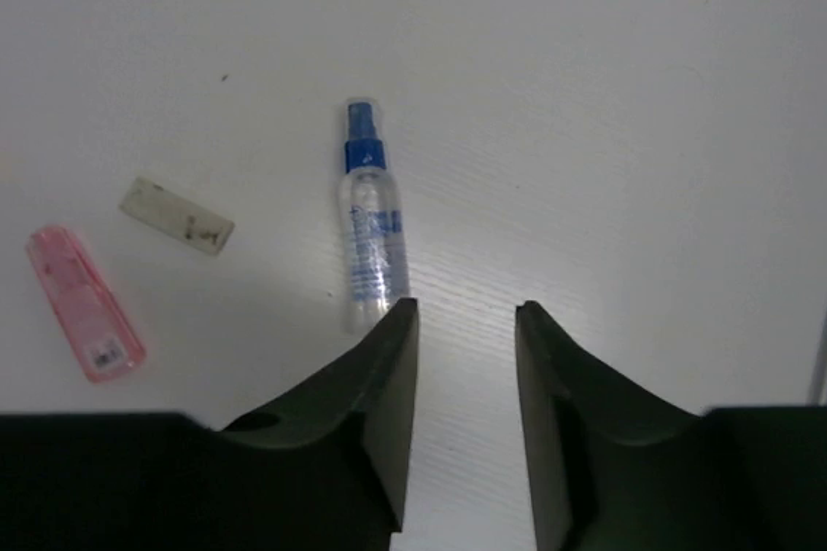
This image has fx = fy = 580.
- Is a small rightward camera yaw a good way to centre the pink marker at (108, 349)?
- no
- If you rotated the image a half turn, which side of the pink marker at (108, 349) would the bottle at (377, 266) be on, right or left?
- left
